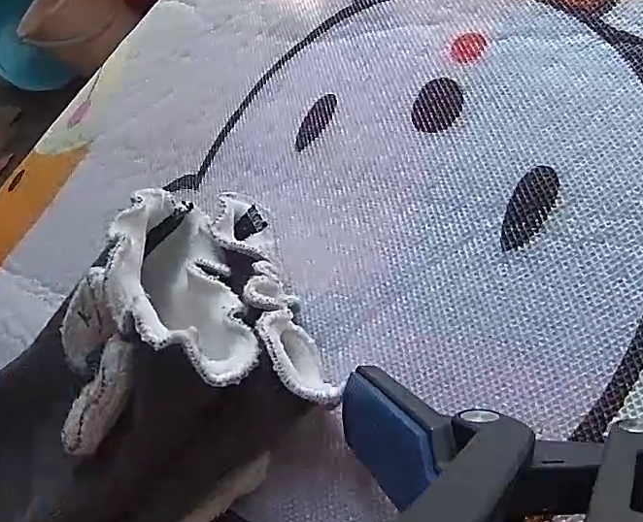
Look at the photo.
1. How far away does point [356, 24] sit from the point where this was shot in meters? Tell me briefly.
The camera is 0.241 m from point [356, 24].
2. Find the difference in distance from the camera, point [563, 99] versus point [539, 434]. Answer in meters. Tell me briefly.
Depth difference is 0.037 m.
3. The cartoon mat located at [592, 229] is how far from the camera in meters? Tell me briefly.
0.151 m from the camera.
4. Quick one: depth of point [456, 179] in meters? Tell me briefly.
Depth: 0.182 m.
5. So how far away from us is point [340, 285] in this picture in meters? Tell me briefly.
Estimated at 0.187 m.
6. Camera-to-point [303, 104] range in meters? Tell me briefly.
It's roughly 0.236 m from the lens.
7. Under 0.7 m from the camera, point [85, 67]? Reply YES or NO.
NO.
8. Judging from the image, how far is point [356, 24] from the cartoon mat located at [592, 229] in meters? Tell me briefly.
Roughly 0.125 m.
